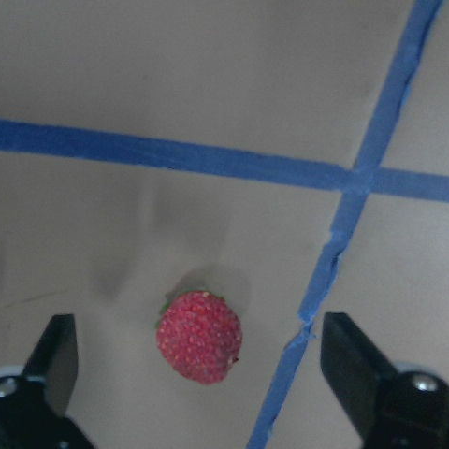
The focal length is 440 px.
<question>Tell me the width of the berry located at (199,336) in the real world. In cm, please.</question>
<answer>It's about 3.0 cm across.</answer>
